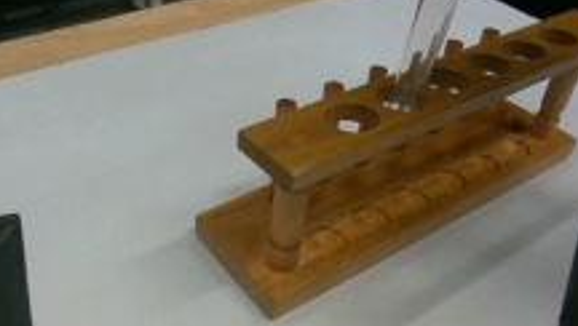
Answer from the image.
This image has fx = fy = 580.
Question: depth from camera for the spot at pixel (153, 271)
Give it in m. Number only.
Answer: 0.279

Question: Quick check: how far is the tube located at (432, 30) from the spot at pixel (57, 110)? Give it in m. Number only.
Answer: 0.252

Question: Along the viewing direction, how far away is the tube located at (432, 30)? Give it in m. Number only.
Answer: 0.243

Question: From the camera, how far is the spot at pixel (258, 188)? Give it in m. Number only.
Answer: 0.313

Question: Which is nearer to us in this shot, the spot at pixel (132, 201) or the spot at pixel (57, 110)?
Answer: spot at pixel (132, 201)

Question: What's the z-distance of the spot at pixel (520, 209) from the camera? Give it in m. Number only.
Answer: 0.345

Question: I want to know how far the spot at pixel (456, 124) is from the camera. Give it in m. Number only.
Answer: 0.382

